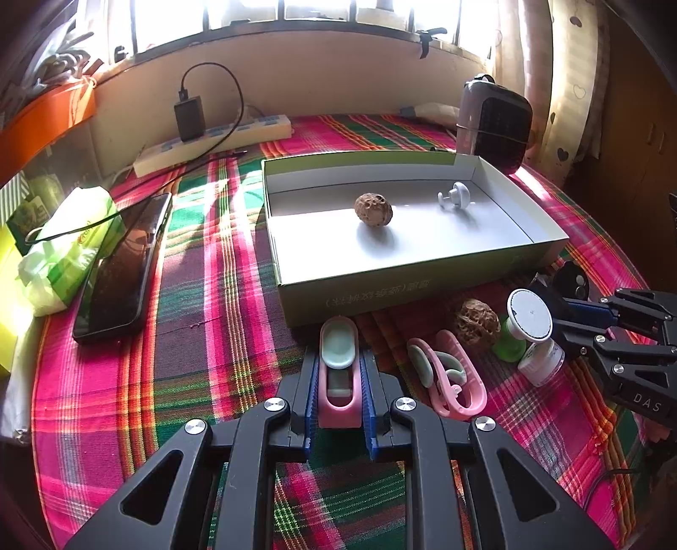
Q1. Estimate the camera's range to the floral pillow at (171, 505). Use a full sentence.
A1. No floral pillow in view, so I can't say.

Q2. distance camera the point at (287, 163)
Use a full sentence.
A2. The point at (287, 163) sits 20.6 cm from the camera.

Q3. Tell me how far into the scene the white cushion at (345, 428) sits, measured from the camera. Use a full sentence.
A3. I don't see a white cushion.

